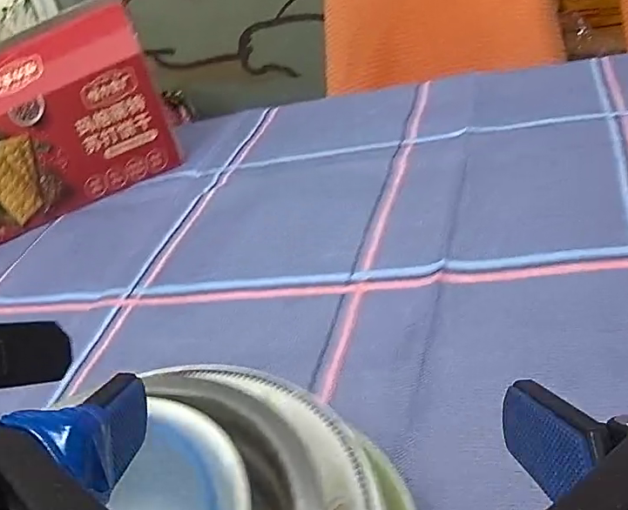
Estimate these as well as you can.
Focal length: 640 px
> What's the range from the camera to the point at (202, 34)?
approx. 163.4cm
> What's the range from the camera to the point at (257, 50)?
approx. 162.6cm
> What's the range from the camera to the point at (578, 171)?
approx. 37.1cm
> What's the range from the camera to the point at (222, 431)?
approx. 19.5cm
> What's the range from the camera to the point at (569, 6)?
approx. 113.9cm
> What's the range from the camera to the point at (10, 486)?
approx. 7.2cm
